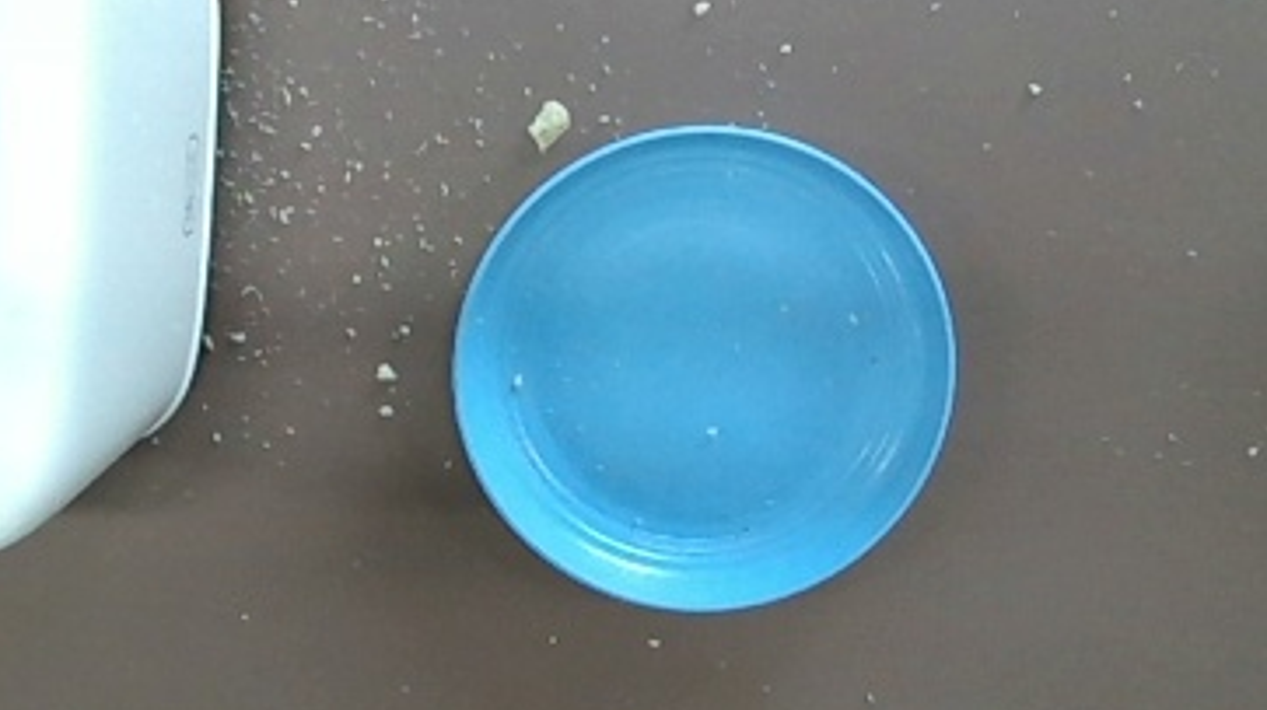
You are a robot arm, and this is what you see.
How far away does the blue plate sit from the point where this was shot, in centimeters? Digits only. 55.9
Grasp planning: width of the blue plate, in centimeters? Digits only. 19.8
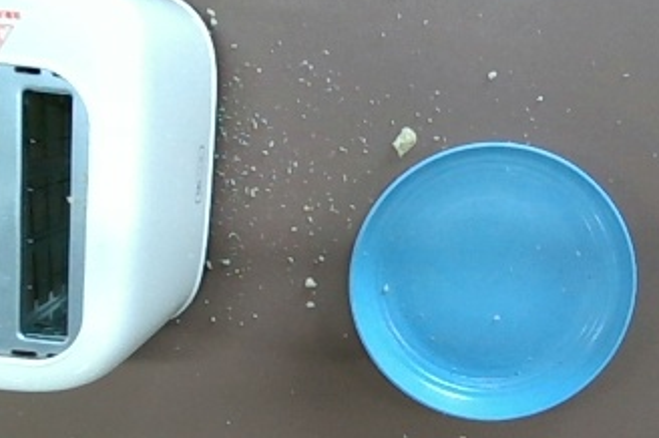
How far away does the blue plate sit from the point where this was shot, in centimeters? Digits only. 56.0
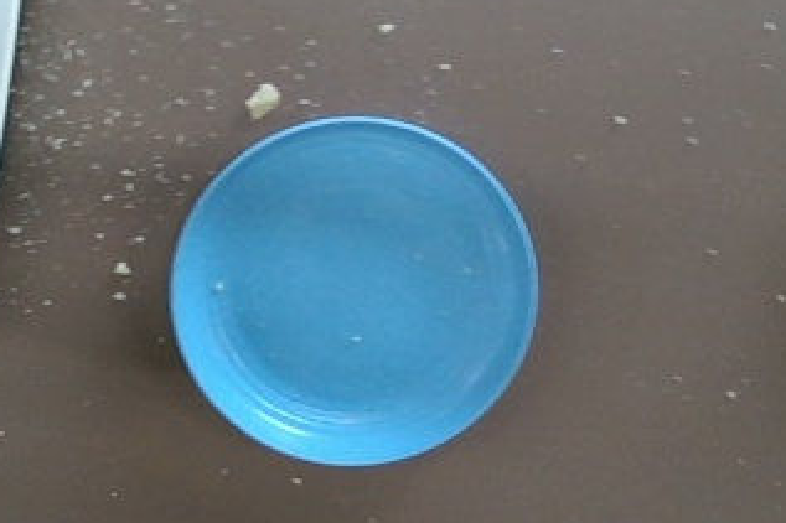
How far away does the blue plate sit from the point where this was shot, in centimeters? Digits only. 54.1
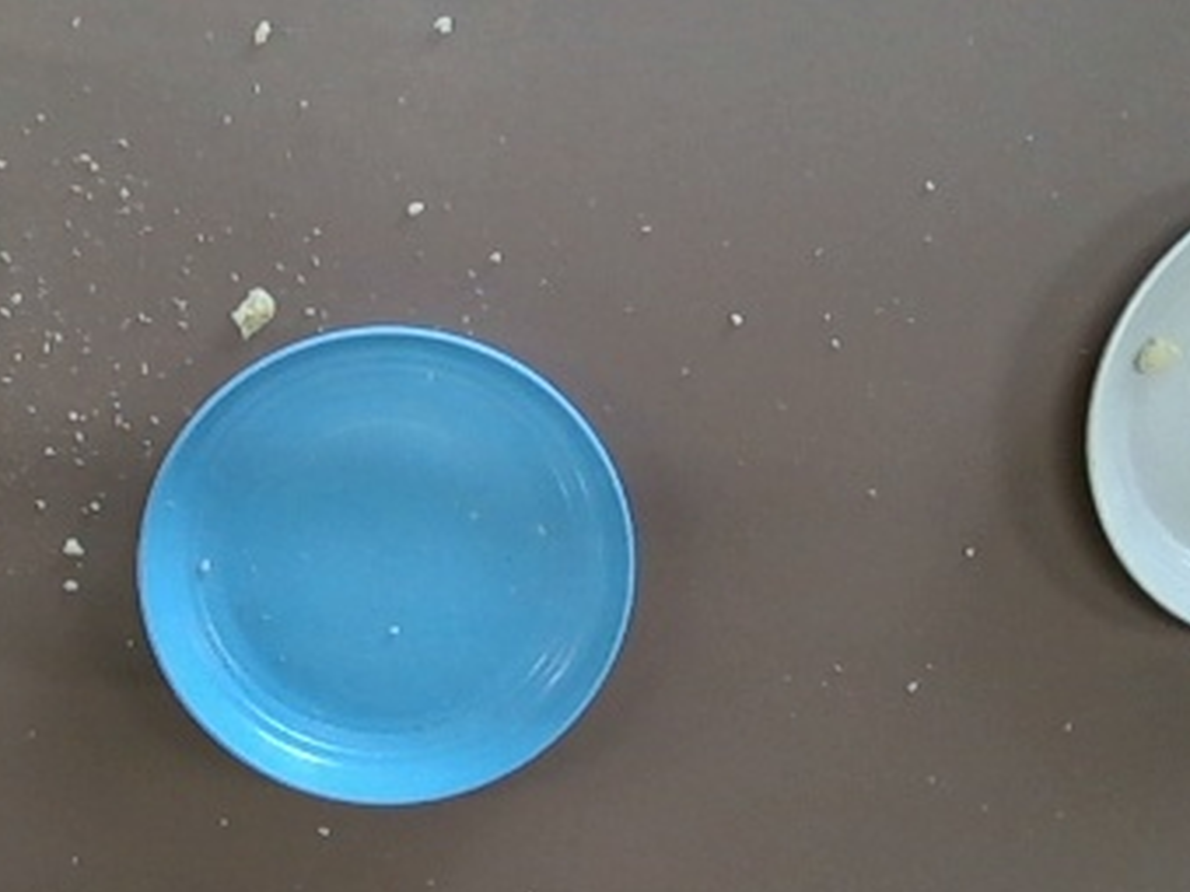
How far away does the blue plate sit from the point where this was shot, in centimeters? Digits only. 56.1
